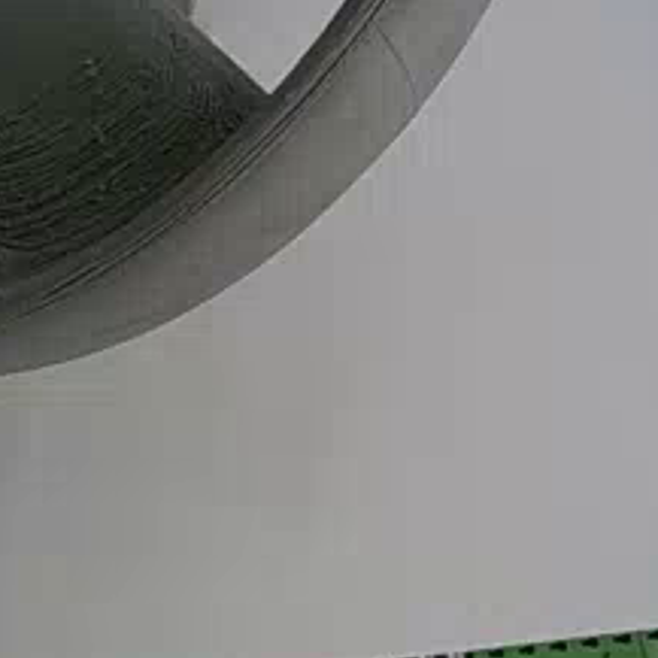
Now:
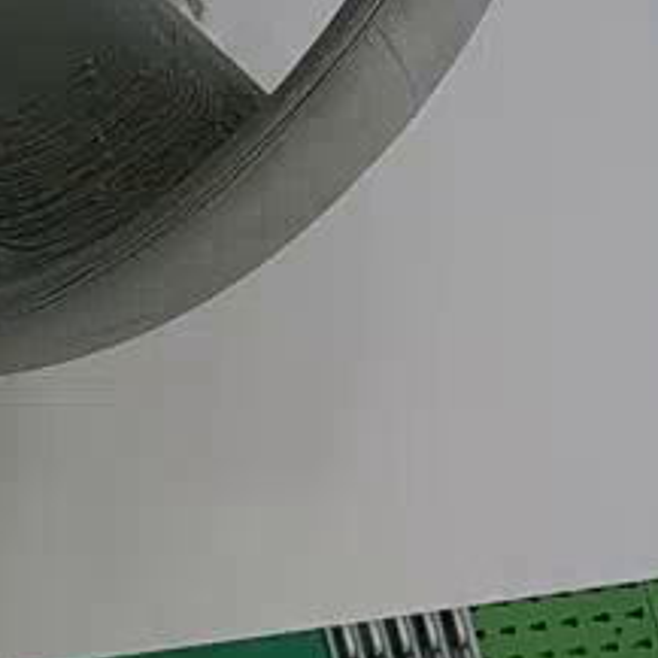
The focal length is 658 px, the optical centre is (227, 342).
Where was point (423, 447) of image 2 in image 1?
[422, 494]
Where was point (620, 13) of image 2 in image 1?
[619, 82]
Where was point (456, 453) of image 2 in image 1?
[454, 501]
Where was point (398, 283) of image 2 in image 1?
[401, 334]
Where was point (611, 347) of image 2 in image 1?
[606, 403]
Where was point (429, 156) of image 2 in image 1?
[433, 212]
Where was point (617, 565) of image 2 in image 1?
[609, 615]
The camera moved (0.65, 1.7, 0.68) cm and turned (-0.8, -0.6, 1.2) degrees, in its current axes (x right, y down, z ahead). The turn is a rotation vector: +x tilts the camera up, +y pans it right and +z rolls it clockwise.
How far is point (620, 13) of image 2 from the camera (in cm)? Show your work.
Match in image 1: (619, 82)
Lens distortion: small
Without the rotation = (619, 82) rotated by (0.8, 0.6, -1.2) degrees = (625, 61)
Shift in y = 61 - 13 = 48 px
Pixels from centre = 61 - 342 = -281 px
Depth = (focal length · move down - pixels from centre · move ahead) / shift = (658 · 1.7 - (-281) · 0.68) / 48 = (1118.6 - (-191.08)) / 48 = 1309.68 / 48 = 27.3 cm
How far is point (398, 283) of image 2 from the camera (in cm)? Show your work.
Match in image 1: (401, 334)
Lens distortion: small
Without the rotation = (401, 334) rotated by (0.8, 0.6, -1.2) degrees = (408, 321)
Shift in y = 321 - 283 = 38 px
Pixels from centre = 321 - 342 = -21 px
Depth = (focal length · move down - pixels from centre · move ahead) / shift = (658 · 1.7 - (-21) · 0.68) / 38 = (1118.6 - (-14.28)) / 38 = 1132.88 / 38 = 29.8 cm
